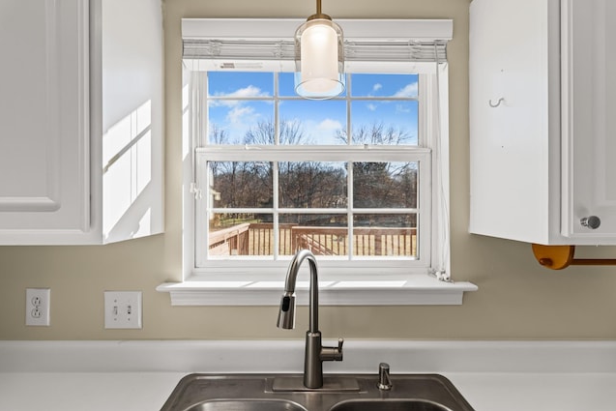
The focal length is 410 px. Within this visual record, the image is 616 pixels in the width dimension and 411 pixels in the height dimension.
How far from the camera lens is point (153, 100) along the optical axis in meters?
1.29

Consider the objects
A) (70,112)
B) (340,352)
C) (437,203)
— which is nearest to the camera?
(70,112)

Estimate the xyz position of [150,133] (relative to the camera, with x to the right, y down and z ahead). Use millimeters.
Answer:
(-494, -224, 1270)

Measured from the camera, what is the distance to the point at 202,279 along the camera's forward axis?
1.44 m

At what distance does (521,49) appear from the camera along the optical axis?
1078 mm

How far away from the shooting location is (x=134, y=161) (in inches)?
45.4

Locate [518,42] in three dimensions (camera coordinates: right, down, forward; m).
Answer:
(0.57, -0.44, 1.09)

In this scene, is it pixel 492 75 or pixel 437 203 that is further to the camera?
pixel 437 203

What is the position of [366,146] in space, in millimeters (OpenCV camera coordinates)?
(218, -221, 1521)

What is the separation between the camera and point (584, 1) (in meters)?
0.96

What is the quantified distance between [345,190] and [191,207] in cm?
57

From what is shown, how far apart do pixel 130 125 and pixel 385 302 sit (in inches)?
38.0

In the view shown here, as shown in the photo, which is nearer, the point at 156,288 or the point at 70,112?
the point at 70,112

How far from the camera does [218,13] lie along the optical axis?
1.39 metres

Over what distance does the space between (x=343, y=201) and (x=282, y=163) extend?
0.89 feet

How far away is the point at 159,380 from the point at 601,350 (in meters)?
1.44

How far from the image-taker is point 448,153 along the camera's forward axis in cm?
140

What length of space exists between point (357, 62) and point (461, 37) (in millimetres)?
365

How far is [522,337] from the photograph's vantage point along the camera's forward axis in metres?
1.38

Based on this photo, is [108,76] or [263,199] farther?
[263,199]

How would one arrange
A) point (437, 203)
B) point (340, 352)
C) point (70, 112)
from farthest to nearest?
point (437, 203) > point (340, 352) > point (70, 112)

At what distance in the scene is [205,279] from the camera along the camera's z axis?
4.71 feet

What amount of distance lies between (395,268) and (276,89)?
2.68ft
